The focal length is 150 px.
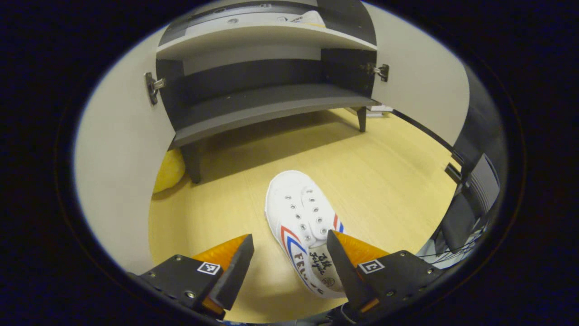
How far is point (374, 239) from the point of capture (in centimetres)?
16.1

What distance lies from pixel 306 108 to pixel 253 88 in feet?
0.778

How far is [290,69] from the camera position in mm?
367

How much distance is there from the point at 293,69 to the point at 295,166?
35.7 cm

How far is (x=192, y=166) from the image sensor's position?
23.9cm

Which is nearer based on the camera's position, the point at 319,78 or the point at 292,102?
the point at 292,102

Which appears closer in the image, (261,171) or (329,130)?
(261,171)

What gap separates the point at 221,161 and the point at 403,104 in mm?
451

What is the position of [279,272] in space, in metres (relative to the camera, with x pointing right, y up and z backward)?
(-0.013, -0.161, -0.140)

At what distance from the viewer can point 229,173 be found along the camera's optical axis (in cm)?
27.7

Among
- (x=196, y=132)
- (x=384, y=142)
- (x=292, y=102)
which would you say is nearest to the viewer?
(x=196, y=132)

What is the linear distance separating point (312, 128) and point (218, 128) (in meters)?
0.275

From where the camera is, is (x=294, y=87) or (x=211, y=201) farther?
(x=294, y=87)

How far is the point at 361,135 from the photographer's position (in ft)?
1.213

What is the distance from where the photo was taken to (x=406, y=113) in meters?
0.229

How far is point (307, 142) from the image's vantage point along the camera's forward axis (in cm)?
34.7

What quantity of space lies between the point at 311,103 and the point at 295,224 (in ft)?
0.740

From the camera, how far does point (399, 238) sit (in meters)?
0.150

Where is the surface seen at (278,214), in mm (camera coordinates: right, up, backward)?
(-12, -69, -167)

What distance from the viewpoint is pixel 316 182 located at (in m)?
0.254

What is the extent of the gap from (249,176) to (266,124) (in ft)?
0.764

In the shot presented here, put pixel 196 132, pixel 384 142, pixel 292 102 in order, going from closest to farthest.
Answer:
pixel 196 132, pixel 292 102, pixel 384 142

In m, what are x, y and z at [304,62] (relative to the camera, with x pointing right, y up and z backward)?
(0.050, 0.381, -0.361)
